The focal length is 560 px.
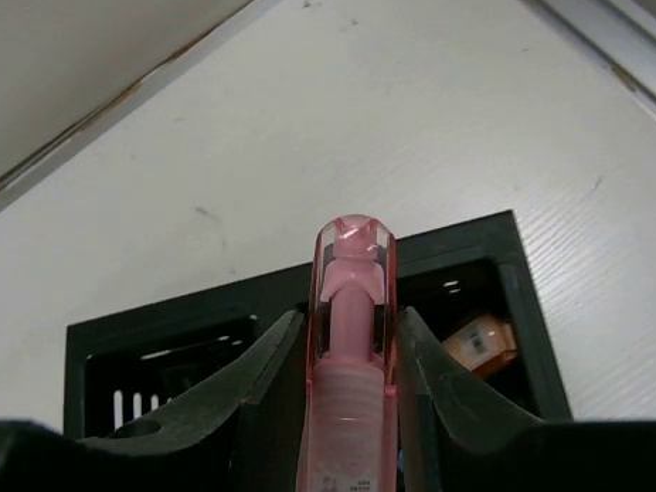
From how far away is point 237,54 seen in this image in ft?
1.42

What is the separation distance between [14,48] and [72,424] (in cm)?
31.6

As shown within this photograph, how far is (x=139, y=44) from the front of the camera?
0.46m

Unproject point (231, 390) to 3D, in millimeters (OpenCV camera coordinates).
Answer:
(-16, 24, 92)

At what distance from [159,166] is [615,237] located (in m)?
0.31

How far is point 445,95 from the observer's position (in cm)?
36.1

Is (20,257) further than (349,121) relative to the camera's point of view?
Yes

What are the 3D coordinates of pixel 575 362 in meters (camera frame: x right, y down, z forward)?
(0.131, 0.061, 0.285)

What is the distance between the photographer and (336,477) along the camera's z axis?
0.14m

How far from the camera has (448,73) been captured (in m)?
0.37

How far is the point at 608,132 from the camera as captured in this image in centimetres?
31.8

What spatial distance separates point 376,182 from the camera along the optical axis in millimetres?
358

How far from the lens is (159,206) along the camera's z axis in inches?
16.14

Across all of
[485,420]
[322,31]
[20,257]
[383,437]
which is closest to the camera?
[485,420]

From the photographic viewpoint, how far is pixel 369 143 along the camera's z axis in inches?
14.50

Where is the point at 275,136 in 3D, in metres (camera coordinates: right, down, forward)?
(-0.036, -0.076, 0.396)

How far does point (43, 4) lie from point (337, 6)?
207mm

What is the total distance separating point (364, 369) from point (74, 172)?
1.250ft

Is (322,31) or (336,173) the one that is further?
(322,31)

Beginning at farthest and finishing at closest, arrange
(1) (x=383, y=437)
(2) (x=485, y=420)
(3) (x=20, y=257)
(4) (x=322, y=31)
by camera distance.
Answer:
(3) (x=20, y=257)
(4) (x=322, y=31)
(1) (x=383, y=437)
(2) (x=485, y=420)

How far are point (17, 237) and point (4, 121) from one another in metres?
0.09

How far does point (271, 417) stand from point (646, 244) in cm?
27.3

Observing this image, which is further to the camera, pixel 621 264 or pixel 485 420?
pixel 621 264
